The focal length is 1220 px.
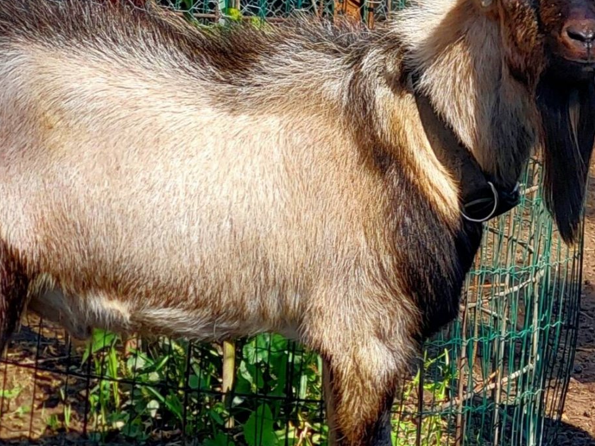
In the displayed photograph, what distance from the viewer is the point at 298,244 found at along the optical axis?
3720mm

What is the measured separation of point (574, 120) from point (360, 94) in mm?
670

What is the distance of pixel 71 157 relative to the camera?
370 centimetres

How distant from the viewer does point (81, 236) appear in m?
3.70

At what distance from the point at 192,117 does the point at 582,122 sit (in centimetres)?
120

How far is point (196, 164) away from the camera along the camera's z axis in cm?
371

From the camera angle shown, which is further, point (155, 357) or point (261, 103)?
point (155, 357)

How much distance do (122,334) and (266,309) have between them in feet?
1.93

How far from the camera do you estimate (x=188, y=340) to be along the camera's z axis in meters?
4.07

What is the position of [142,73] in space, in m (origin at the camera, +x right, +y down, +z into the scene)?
(-0.49, -0.47, 3.86)

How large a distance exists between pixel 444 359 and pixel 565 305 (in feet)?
2.25

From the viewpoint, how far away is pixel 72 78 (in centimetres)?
379

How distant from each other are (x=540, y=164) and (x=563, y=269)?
584 millimetres

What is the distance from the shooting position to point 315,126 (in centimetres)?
381

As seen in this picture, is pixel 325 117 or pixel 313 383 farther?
pixel 313 383

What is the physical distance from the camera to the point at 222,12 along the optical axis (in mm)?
4466

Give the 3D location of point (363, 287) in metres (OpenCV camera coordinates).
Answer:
(0.20, 0.20, 3.71)

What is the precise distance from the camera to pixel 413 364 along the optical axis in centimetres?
384

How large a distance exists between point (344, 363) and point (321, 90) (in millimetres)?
867

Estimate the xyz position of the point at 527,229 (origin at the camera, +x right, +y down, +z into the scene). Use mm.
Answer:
(930, 28, 4919)

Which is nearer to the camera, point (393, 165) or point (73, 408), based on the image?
point (393, 165)
